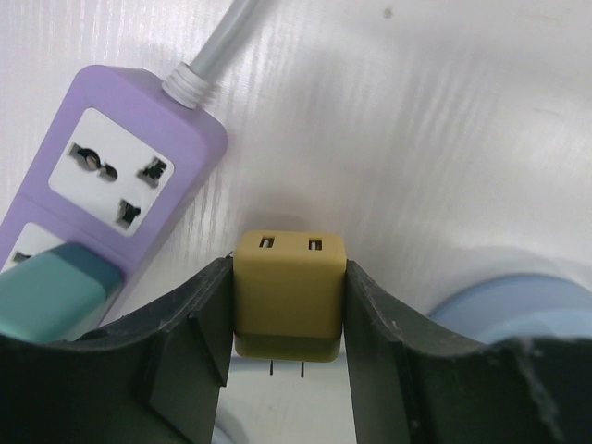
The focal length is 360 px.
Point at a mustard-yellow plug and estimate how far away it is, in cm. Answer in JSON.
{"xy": [289, 291], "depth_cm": 12.4}
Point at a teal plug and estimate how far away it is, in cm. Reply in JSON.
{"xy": [51, 291], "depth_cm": 10.8}
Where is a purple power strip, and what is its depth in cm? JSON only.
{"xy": [111, 179], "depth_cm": 12.6}
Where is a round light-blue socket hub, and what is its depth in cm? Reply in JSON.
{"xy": [518, 310], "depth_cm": 14.2}
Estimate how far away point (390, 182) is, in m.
0.155
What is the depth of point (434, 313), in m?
0.169
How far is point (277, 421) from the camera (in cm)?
19.9
